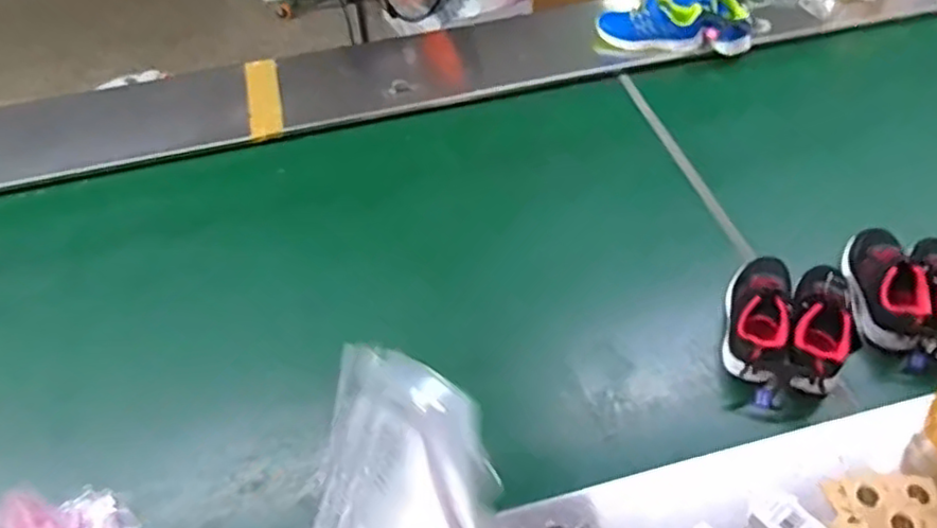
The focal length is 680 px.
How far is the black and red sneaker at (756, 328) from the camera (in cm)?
93.1
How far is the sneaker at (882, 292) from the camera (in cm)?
92.5
